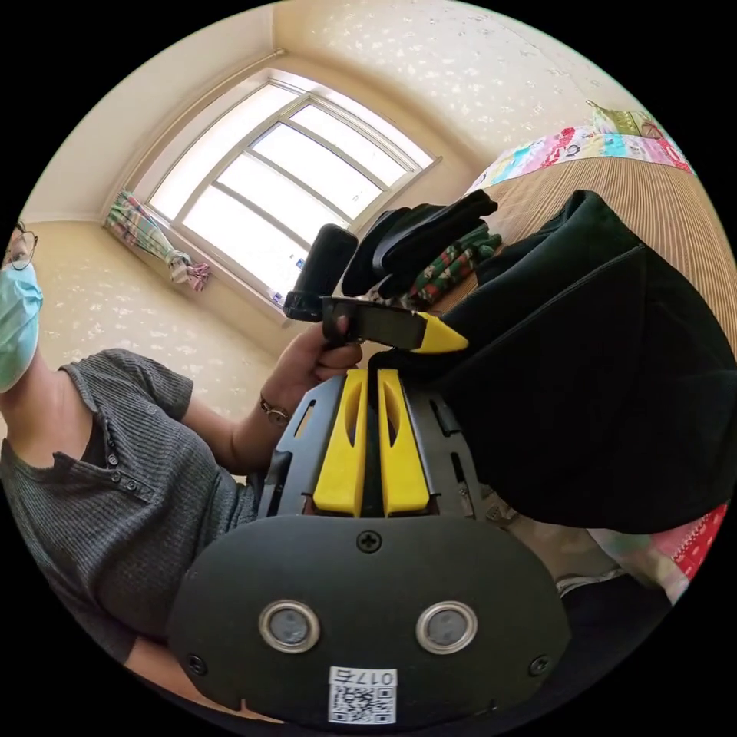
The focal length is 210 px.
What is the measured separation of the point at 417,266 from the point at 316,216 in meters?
1.791

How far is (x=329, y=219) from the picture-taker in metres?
1.732

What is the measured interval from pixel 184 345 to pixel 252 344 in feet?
2.416

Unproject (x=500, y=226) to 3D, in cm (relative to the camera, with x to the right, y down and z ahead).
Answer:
(46.8, -53.2, 56.7)

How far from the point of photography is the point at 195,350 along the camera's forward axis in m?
1.114

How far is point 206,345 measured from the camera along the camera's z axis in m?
1.245

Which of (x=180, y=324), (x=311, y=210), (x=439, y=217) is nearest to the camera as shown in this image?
(x=439, y=217)

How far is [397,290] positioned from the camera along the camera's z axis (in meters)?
0.599

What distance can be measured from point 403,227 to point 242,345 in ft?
5.122

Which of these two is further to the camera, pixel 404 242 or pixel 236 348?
pixel 236 348

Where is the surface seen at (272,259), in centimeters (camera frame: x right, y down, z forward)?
(-92.1, -112.2, 175.5)

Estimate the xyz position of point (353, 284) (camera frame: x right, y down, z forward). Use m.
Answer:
(-0.058, -0.357, 0.785)

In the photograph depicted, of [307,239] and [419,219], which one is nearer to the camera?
[419,219]

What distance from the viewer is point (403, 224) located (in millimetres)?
689

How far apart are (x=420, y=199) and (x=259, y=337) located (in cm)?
201.7

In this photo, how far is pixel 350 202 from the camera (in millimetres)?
1699

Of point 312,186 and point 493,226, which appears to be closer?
point 493,226

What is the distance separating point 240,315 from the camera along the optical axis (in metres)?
1.735

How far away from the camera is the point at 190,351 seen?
106.8 centimetres

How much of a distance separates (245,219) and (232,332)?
114.0cm

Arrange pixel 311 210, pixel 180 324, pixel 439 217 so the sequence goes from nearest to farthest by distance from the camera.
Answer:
pixel 439 217, pixel 180 324, pixel 311 210

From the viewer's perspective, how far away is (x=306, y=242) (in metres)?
1.764

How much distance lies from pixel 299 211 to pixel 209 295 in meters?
1.165
